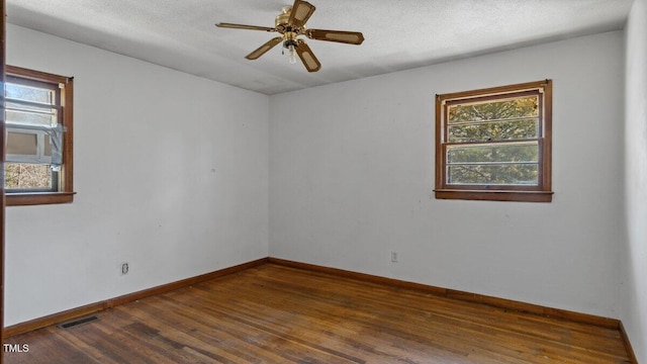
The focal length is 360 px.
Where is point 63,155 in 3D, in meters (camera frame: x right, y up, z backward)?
(-2.39, 0.25, -3.28)

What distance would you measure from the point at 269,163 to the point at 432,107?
8.59 ft

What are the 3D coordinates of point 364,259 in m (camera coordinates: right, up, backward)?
(0.53, -1.00, -4.59)

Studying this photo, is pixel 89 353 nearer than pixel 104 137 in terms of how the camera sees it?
Yes

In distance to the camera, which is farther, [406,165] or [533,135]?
[406,165]

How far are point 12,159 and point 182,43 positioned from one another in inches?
68.8

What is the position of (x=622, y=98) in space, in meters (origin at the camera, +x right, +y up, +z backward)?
(2.55, 0.71, -3.04)

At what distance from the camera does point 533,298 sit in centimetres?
346

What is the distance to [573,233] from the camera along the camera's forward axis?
3273 mm

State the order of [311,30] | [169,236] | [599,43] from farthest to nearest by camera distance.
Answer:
[169,236] > [599,43] > [311,30]

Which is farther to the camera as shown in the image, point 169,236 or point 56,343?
point 169,236

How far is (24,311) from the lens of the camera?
3014mm

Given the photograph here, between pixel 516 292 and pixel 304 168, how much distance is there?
301 cm

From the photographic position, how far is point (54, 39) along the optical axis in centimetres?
320

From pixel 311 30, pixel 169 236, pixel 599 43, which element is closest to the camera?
pixel 311 30

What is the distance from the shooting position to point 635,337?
8.27 feet

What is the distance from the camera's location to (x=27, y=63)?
3.05 m

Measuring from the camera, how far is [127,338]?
114 inches

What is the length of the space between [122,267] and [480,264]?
375cm

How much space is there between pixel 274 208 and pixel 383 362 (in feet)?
10.8

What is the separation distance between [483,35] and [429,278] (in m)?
2.58

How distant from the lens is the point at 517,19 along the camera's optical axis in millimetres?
2836

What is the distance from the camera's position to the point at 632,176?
8.55 ft
